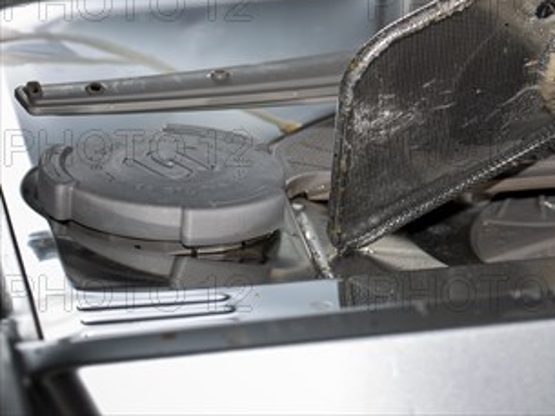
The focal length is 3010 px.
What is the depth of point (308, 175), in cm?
96.7
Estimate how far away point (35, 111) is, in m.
0.996
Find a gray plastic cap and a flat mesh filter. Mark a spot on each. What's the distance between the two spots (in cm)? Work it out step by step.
Gray plastic cap: pixel (166, 186), depth ≈ 91.7 cm
Flat mesh filter: pixel (515, 11), depth ≈ 88.2 cm
Difference across the image ≈ 11.9 cm
Depth difference = 91.7 − 88.2 = 3.5 cm
Straight-line distance = √(difference across the image² + depth difference²) = √(11.9² + 3.5²) = 12.4 cm
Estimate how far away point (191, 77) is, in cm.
102.8
